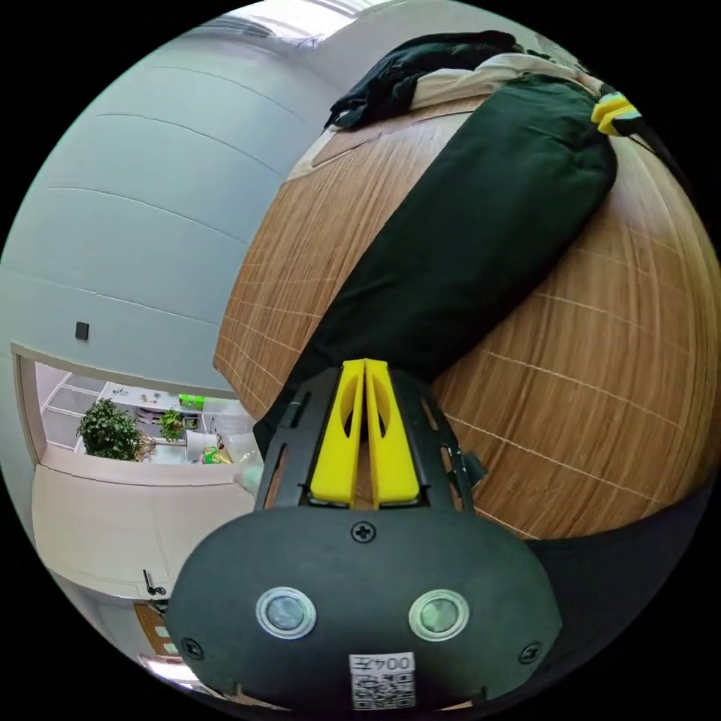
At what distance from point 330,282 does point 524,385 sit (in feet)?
1.186

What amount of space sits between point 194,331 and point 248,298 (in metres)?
0.927

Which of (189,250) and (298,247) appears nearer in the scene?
(298,247)

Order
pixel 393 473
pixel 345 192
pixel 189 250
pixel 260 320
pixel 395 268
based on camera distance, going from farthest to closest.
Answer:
pixel 189 250 > pixel 260 320 > pixel 345 192 > pixel 395 268 > pixel 393 473

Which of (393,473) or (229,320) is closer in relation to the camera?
(393,473)

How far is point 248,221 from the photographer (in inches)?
46.44

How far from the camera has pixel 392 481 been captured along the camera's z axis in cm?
6.5

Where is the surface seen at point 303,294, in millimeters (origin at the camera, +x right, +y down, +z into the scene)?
(-136, -162, 444)

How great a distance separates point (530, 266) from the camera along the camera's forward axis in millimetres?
160

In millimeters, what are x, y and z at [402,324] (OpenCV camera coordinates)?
(40, -47, 224)

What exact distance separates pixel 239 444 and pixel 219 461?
1.143 feet

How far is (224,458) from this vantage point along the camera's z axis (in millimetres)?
2142

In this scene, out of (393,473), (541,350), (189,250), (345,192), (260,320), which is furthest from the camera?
(189,250)

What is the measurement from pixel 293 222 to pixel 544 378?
0.760 meters

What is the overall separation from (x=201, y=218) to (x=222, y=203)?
0.179m

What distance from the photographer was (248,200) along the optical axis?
3.638 feet

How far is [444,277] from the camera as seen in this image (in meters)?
0.201

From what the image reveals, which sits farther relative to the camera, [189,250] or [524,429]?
[189,250]

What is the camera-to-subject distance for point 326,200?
0.481 metres

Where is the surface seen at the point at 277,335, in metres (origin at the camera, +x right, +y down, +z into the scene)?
(-0.211, -0.077, 0.482)

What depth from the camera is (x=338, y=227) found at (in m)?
0.413

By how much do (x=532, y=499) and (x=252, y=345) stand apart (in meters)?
0.681

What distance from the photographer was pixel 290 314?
1.519 ft
